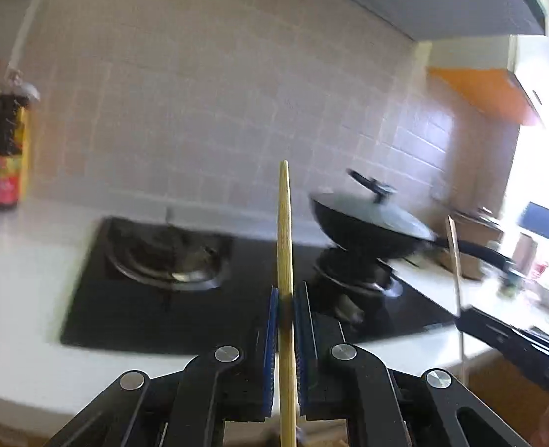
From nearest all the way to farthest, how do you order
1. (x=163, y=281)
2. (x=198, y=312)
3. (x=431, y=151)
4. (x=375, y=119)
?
(x=198, y=312) → (x=163, y=281) → (x=375, y=119) → (x=431, y=151)

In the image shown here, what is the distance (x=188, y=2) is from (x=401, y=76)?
28.34 inches

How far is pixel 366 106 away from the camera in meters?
0.881

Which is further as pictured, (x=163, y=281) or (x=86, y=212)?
(x=86, y=212)

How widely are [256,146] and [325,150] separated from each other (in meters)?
0.216

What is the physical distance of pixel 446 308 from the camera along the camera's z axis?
2.063 feet

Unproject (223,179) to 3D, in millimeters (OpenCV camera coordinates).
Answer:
(-136, -116, 794)

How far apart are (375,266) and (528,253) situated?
885 millimetres

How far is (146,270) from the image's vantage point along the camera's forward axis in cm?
44.0

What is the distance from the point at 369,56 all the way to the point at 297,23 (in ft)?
0.868

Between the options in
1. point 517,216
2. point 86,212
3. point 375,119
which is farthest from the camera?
point 517,216

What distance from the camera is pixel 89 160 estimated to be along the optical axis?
640 mm

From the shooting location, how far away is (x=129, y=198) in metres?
0.710

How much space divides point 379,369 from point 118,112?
0.757 m

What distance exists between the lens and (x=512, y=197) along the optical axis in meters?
1.098

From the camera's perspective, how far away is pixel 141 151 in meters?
0.687

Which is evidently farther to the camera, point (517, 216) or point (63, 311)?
point (517, 216)

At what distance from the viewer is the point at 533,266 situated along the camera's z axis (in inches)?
37.67

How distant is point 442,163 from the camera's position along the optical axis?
1.092 metres

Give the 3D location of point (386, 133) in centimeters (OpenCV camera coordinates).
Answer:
(37.3, -30.3, 94.1)

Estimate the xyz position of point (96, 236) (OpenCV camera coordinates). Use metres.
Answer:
(-0.345, 0.025, 0.517)

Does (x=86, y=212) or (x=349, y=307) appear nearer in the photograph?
(x=349, y=307)

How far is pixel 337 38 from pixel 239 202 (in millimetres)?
566
